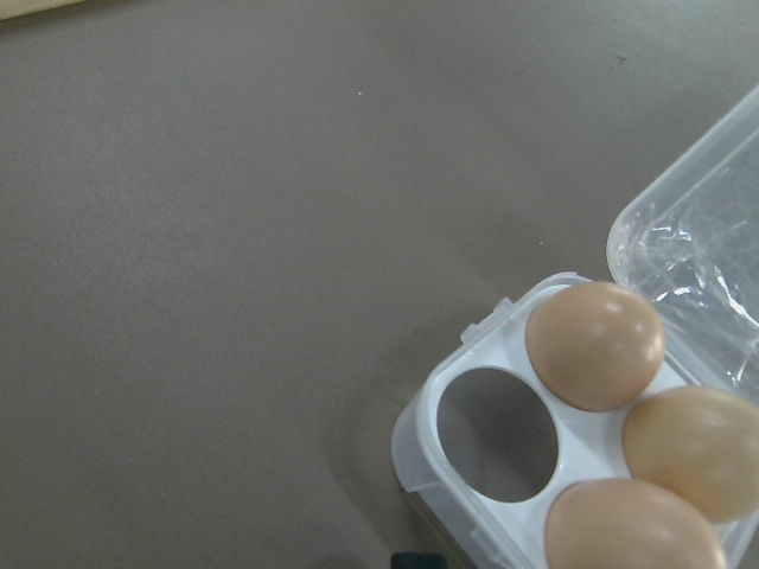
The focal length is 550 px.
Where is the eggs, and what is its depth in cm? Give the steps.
Position in the image: (594, 344)
Endpoints: (542, 382), (652, 308)
Span in the image = √((652 − 542)² + (382 − 308)²) = 133 px
Actual span ≈ 4.1 cm
Distance from the camera = focal length × actual span / span in the image = 550 × 4.1 / 133 = 17.0 cm
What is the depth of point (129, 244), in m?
0.199
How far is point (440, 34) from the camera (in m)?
0.324
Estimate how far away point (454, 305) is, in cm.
22.8
